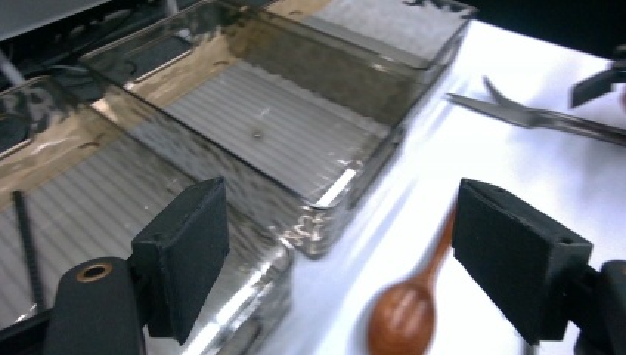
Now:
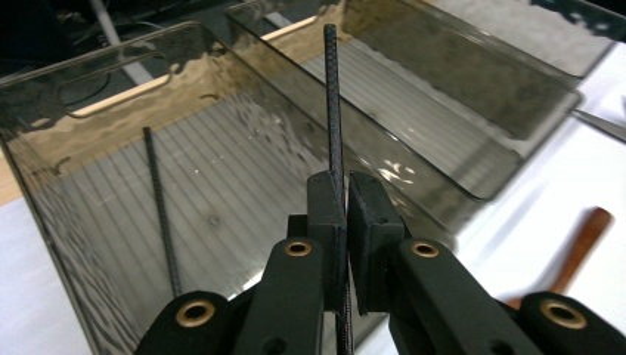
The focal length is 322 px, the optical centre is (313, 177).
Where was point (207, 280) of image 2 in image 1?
hidden
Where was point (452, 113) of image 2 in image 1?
[336, 117]
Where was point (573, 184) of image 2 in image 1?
[450, 163]
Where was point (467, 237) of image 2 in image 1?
[354, 235]
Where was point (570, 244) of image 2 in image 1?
[448, 222]
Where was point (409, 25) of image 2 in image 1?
[279, 42]
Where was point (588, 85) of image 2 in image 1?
[458, 67]
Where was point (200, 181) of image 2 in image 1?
[80, 236]
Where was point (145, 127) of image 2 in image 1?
[15, 192]
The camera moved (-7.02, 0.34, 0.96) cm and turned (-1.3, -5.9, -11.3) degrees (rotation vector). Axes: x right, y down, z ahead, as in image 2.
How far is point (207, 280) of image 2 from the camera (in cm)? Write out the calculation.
In image 1: hidden, so can't triangulate
Depth by eye ≈ 21.6 cm
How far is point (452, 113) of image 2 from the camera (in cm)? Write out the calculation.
In image 1: (336, 117)
Lens distortion: small
With the camera's turn undone = (336, 117) rotated by (1.3, 5.9, 11.3) degrees = (382, 118)
Disparity in x = 382 - 452 = -70 px
Pixels from centre = 382 - 313 = 69 px
Depth = (focal length * move right - pixels from centre * move ahead) / disparity = (322 * (-7.02) - 69 * 0.96) / (-70) = (-2260.44 - 66.24) / (-70) = -2326.68 / (-70) = 33.2 cm
